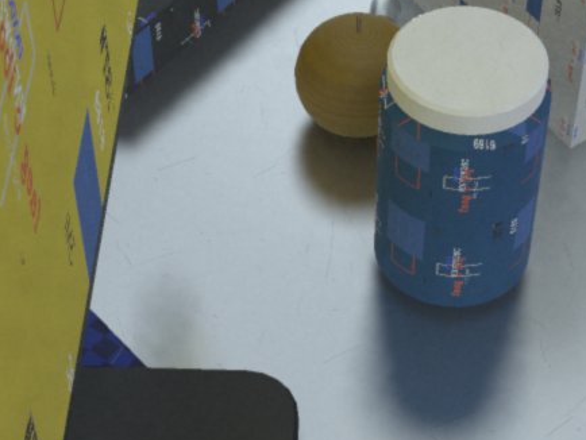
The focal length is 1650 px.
Q1. What distance separates the jar near (x=459, y=154) from the camera in millimetres?
A1. 715 mm.

Q2. How far away from the viewer does the point at (x=493, y=298) sit in millimetres?
A2. 797 mm.

Q3. Compute the depth of the point at (x=396, y=242) in camera coordinates. I need it in millimetres.
A3. 780 mm.

Q4. Estimate the camera's range to the point at (x=583, y=323). I need it in millimetres.
A4. 794 mm.

Q5. What depth does the camera see the point at (x=531, y=304) at in millimetres?
A5. 802 mm.

Q6. How far into the scene is the point at (x=215, y=396), counting from the camera in millimetres?
A6. 757 mm.

Q7. please estimate depth for the point at (x=405, y=53)
I need it in millimetres.
A7. 726 mm.

